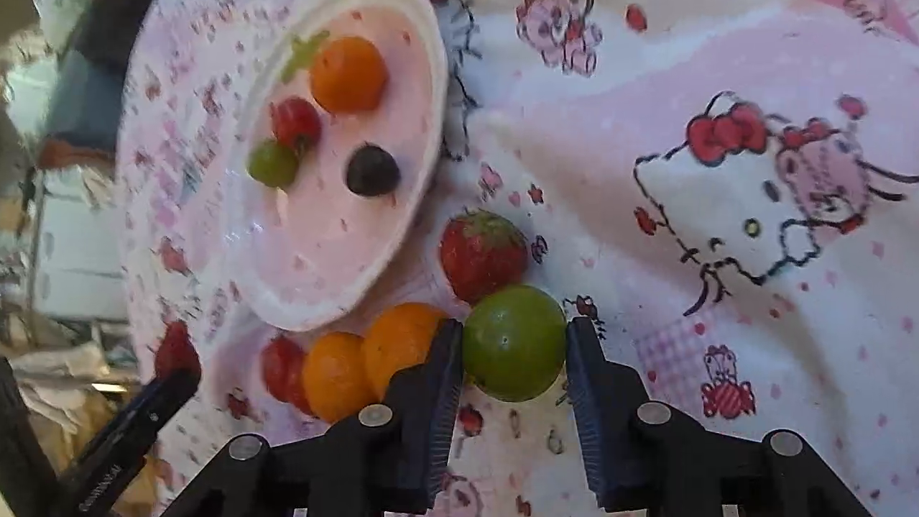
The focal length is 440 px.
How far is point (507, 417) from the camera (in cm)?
14.8
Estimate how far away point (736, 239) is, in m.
0.103
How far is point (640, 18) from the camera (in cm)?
14.4
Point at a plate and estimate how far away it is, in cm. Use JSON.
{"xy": [310, 249], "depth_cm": 23.4}
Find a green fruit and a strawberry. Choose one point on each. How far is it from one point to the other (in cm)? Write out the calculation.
Green fruit: pixel (514, 333), depth ≈ 11.8 cm
Strawberry: pixel (482, 245), depth ≈ 14.6 cm
Offset across the image ≈ 2.5 cm
Depth offset = 14.6 − 11.8 = 2.8 cm
Total distance = √(offset across the image² + depth offset²) = √(2.5² + 2.8²) = 3.8 cm
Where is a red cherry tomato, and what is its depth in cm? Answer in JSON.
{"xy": [294, 119], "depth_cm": 23.2}
